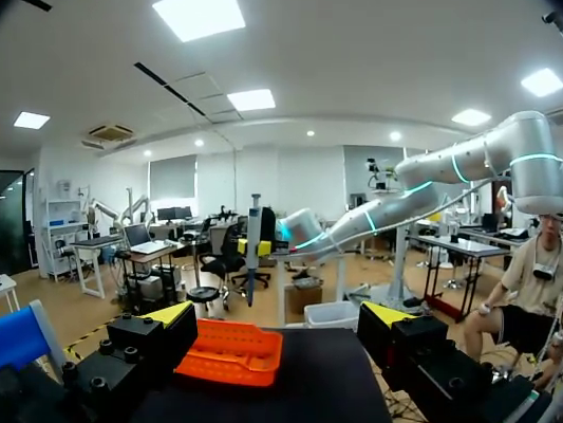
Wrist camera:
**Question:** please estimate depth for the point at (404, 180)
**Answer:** 58.5 cm or so.

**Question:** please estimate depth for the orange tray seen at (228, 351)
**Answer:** 50.1 cm or so.

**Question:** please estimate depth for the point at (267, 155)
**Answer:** 518.2 cm or so.

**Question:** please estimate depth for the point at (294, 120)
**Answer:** 357.3 cm or so.

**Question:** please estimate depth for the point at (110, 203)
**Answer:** 431.9 cm or so.

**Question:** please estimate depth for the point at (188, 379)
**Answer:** 37.1 cm or so.

